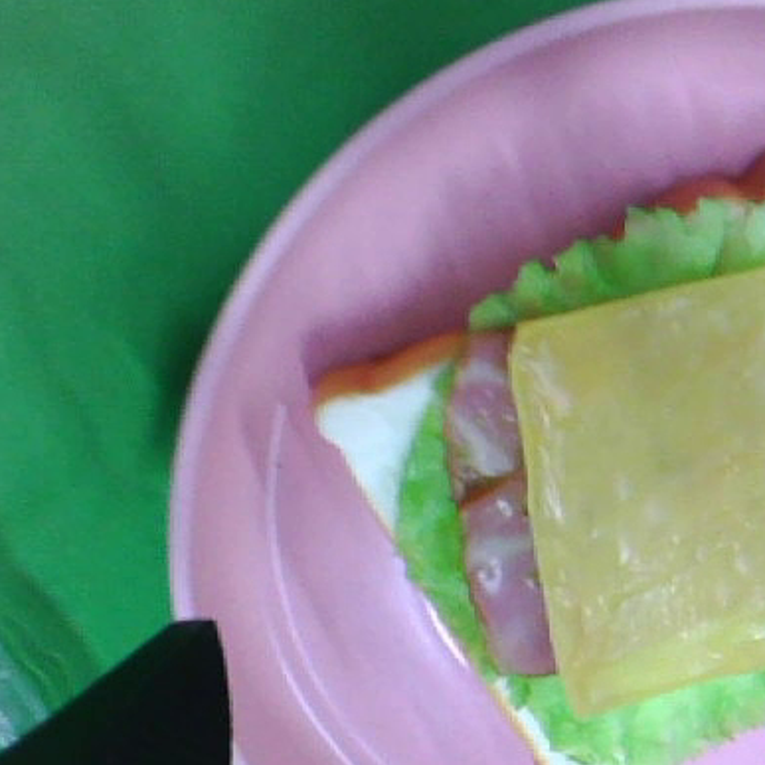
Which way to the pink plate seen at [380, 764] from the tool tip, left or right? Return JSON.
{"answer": "left"}
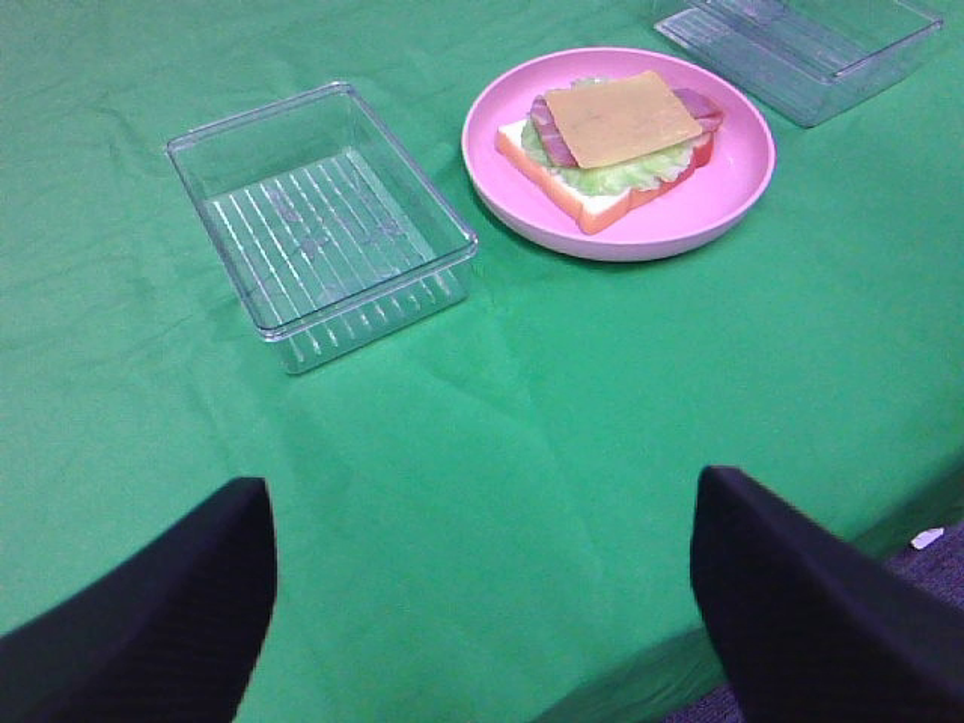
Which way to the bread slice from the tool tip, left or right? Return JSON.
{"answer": "right"}
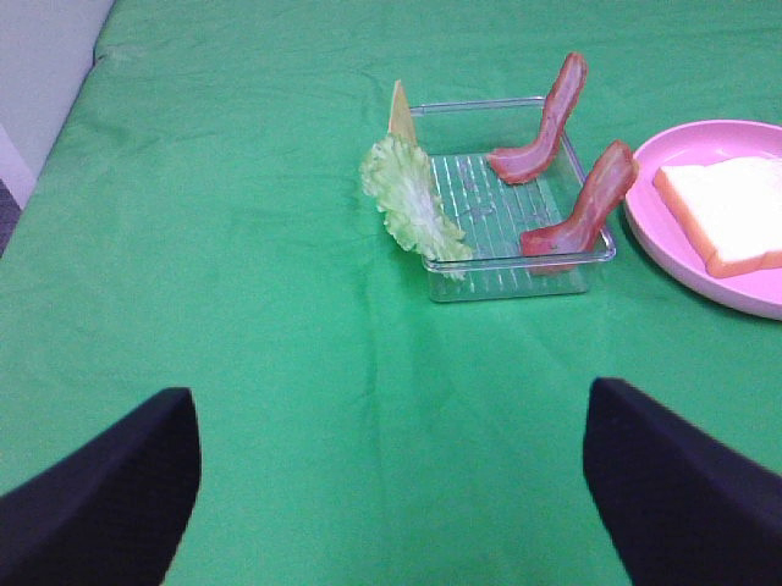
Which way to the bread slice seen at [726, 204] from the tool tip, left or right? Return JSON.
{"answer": "right"}
